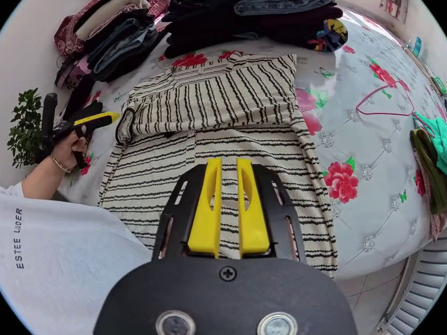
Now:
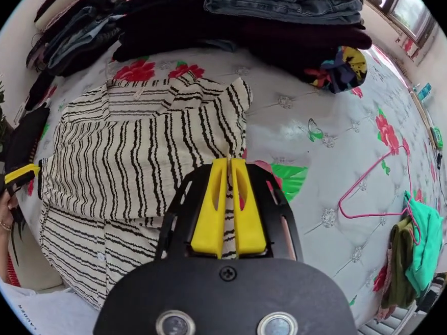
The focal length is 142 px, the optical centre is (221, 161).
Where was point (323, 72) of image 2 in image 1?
[320, 40]
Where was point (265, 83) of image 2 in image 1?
[285, 53]
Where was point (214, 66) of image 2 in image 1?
[248, 49]
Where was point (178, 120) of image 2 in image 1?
[244, 71]
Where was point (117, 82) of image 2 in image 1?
[177, 68]
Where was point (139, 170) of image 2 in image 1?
[226, 98]
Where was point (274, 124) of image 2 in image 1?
[298, 71]
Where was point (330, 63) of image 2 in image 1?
[322, 33]
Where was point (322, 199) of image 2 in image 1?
[344, 105]
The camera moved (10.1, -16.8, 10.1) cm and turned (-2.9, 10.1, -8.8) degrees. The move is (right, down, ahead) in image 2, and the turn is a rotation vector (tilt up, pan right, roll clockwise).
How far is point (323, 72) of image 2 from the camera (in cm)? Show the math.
Match in image 1: (320, 40)
Lens distortion: too large to triangulate
Depth by eye ≈ 23.5 cm
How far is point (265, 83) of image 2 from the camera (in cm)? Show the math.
Match in image 1: (285, 53)
Lens distortion: too large to triangulate
Depth by eye ≈ 27.2 cm
